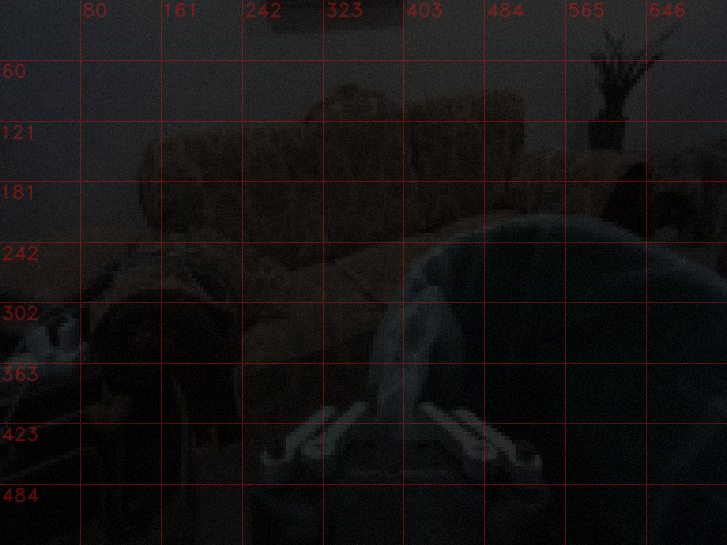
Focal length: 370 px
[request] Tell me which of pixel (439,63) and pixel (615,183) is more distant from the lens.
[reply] pixel (439,63)
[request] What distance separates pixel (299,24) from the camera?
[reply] 196 centimetres
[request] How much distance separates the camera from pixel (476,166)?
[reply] 214 centimetres
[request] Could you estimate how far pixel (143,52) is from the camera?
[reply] 170 centimetres
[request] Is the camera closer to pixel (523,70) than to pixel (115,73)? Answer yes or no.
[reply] no
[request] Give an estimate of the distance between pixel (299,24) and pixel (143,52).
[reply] 76 centimetres
